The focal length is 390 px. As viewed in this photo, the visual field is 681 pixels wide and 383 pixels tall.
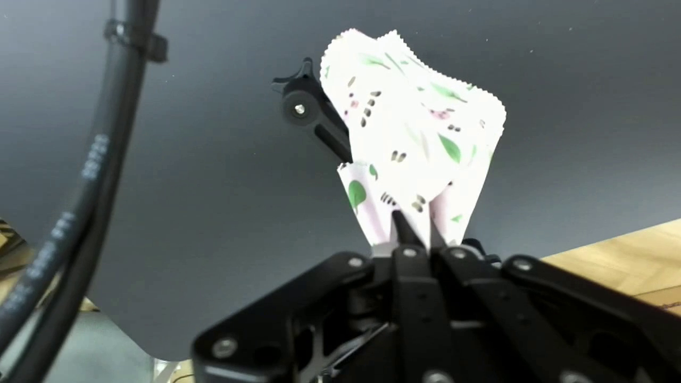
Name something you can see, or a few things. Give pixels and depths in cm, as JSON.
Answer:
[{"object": "cloth", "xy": [415, 127], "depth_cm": 17.1}, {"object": "tabletop", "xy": [239, 202], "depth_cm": 55.8}]

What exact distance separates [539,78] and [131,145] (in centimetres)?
51.9

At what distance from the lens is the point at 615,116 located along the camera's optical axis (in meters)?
0.512

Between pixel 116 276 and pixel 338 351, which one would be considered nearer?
pixel 338 351

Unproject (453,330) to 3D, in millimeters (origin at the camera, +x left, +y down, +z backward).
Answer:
(-26, 32, -92)

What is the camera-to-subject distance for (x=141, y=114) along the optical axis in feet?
1.576

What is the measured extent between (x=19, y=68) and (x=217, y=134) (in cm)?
22.5

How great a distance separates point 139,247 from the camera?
594 millimetres

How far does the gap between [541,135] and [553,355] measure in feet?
1.678

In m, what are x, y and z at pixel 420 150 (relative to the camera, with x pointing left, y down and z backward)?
(-0.033, -0.018, -0.167)

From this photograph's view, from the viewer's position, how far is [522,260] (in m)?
0.123

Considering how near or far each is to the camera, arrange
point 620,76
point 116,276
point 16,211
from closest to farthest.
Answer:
point 620,76
point 16,211
point 116,276

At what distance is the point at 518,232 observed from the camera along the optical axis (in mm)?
615

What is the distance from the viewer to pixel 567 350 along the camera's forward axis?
3.04 inches

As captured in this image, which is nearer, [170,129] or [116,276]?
[170,129]

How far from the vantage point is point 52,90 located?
459 millimetres

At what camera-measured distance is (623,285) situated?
182.9 cm

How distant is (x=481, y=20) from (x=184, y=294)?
0.598 meters
